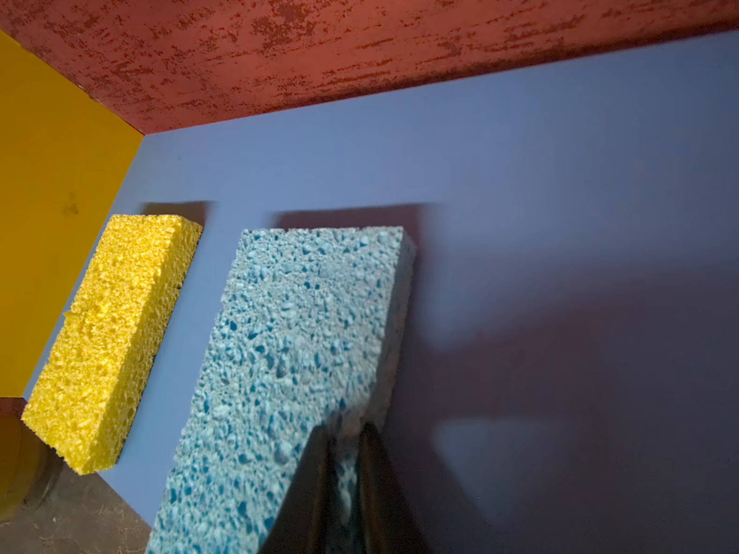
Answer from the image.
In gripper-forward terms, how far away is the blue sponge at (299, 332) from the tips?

About 0.9in.

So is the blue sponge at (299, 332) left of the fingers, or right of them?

Left.

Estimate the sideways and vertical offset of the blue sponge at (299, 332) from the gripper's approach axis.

0.5in to the left and 0.8in up.

